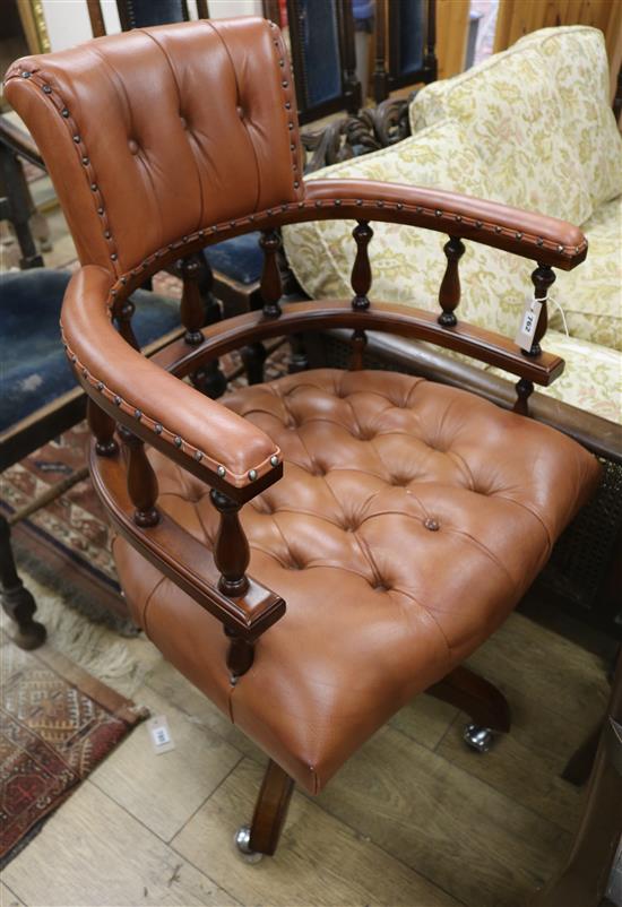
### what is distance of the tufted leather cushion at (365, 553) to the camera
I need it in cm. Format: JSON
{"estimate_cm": 138.2}

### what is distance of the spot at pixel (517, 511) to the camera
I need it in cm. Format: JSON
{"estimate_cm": 141.2}

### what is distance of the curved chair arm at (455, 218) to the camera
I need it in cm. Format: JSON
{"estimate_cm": 149.1}

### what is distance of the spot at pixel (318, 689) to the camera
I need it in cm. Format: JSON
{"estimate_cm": 124.4}

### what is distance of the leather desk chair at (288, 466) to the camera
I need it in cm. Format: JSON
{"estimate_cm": 148.7}

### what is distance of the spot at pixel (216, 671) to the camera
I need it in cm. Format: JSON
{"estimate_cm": 129.5}

